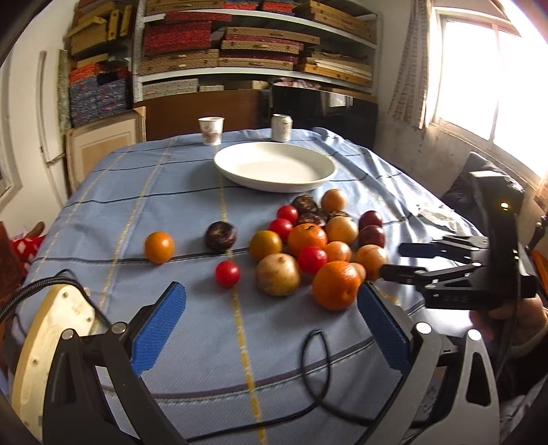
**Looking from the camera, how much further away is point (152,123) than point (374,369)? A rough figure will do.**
997 millimeters.

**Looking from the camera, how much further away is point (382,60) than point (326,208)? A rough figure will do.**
937 millimeters.

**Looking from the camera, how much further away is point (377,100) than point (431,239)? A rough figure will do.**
1171 millimeters.

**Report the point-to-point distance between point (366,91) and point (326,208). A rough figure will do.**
1781 millimeters.

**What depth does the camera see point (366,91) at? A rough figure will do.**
1441 millimeters.

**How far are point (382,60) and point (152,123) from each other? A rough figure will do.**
1971 millimeters.

